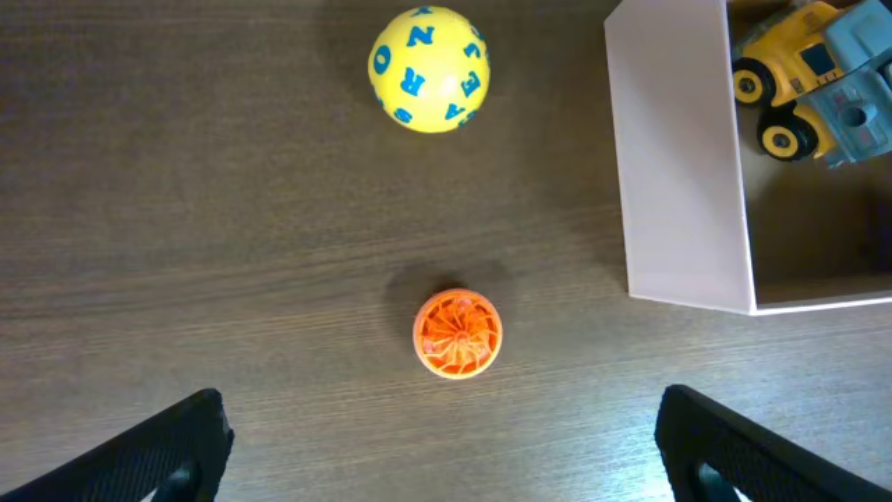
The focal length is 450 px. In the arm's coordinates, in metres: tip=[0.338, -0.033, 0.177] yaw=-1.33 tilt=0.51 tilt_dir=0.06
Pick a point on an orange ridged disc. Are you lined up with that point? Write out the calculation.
Orange ridged disc: pixel (456, 333)
Spot straight below the gripper: (416, 324)
Error right in the picture ≈ 0.023 m
Error up in the picture ≈ -0.005 m
Picture right, in the arm's axes = (cos(yaw), sin(yaw)) = (cos(-1.33), sin(-1.33)) = (0.238, -0.971)
Picture up, in the arm's axes = (-sin(yaw), cos(yaw)) = (0.971, 0.238)
Move = error right × picture right + error up × picture up = 0.023 × (0.238, -0.971) + (-0.005) × (0.971, 0.238) = (0.001, -0.024) m
New position = tip + move = (0.338, -0.033) + (0.001, -0.024) = (0.339, -0.057) m
Length of the move = √(0.001² + (-0.024)²) = 0.024 m
Lined up (within 0.02 m)? 0.024 ≥ 0.02, so no
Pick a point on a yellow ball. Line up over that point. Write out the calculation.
Yellow ball: pixel (428, 57)
Spot straight below the gripper: (416, 324)
Error right in the picture ≈ 0.003 m
Error up in the picture ≈ 0.136 m
Picture right, in the arm's axes = (cos(yaw), sin(yaw)) = (cos(-1.33), sin(-1.33)) = (0.238, -0.971)
Picture up, in the arm's axes = (-sin(yaw), cos(yaw)) = (0.971, 0.238)
Move = error right × picture right + error up × picture up = 0.003 × (0.238, -0.971) + 0.136 × (0.971, 0.238) = (0.133, 0.029) m
New position = tip + move = (0.338, -0.033) + (0.133, 0.029) = (0.471, -0.004) m
Length of the move = √(0.133² + 0.029²) = 0.136 m
Already lined up (within 0.02 m)? 0.136 ≥ 0.02, so no
